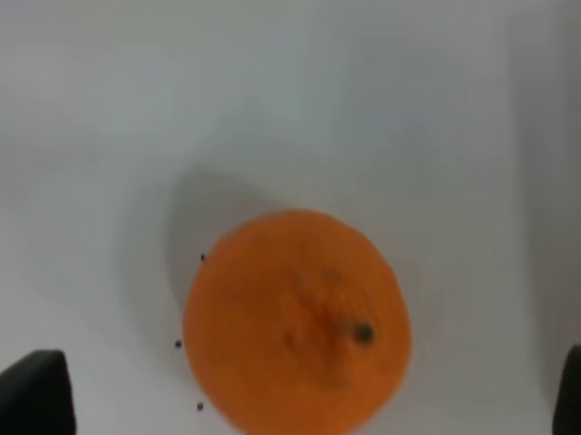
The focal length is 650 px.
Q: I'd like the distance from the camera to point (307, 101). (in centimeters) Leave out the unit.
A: 23.0
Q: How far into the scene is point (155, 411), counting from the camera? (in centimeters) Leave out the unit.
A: 20.0
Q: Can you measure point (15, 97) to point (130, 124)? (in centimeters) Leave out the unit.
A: 3.9
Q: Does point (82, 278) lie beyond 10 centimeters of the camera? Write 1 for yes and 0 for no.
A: 1
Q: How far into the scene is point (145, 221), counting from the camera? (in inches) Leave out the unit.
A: 8.5
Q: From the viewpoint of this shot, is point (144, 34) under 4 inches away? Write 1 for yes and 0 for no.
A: 0
